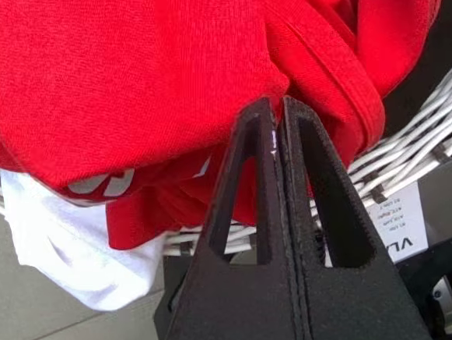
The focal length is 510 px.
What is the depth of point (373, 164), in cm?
30.6
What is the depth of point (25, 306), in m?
0.721
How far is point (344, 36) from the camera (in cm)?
17.0
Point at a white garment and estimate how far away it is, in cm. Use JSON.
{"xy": [106, 275], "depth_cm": 27.9}
